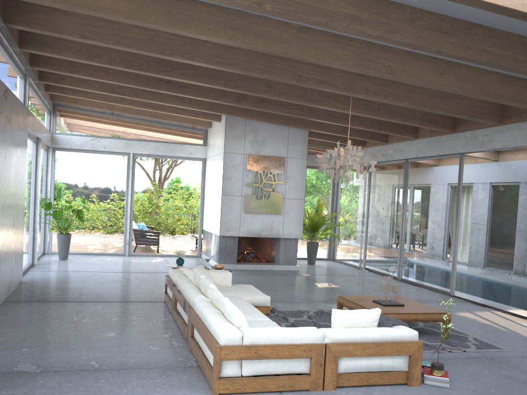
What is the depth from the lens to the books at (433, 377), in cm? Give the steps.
Edges: (423, 373), (448, 377)
Real size parallel to the image plane ≈ 24.2 cm
Size in pixels = √((448 - 423)² + (377 - 373)²) = 25 px
Focal length ≈ 500 px
Distance from the camera = focal length · real size / size in pixels = 500 · 24.2 / 25 = 484.0 cm
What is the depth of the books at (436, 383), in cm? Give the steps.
Edges: (423, 382), (449, 385)
Real size parallel to the image plane ≈ 24.8 cm
Size in pixels = √((449 - 423)² + (385 - 382)²) = 26 px
Distance from the camera = focal length · real size / size in pixels = 500 · 24.8 / 26 = 476.9 cm
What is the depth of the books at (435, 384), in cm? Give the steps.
Edges: (424, 382), (449, 386)
Real size parallel to the image plane ≈ 24.6 cm
Size in pixels = √((449 - 424)² + (386 - 382)²) = 25 px
Distance from the camera = focal length · real size / size in pixels = 500 · 24.6 / 25 = 492.0 cm
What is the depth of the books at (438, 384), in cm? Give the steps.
Edges: (424, 382), (449, 386)
Real size parallel to the image plane ≈ 24.7 cm
Size in pixels = √((449 - 424)² + (386 - 382)²) = 25 px
Distance from the camera = focal length · real size / size in pixels = 500 · 24.7 / 25 = 494.0 cm
